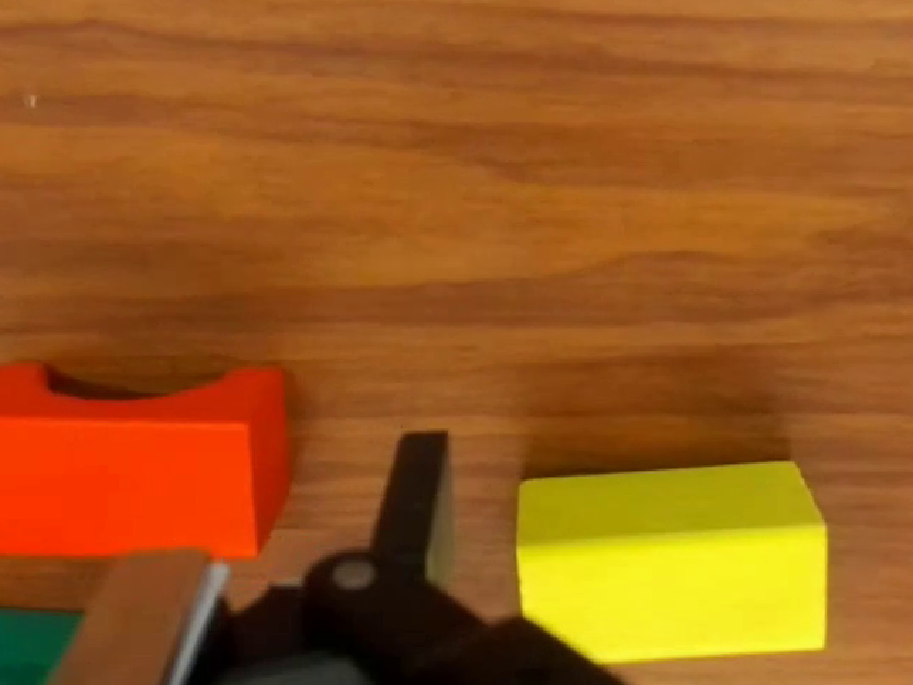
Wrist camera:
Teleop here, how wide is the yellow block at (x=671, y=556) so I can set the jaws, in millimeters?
38
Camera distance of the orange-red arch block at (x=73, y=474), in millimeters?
197
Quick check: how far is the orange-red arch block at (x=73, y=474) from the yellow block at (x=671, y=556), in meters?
0.114
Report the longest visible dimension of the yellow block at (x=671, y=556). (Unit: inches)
2.3
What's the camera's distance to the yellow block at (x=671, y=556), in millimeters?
199
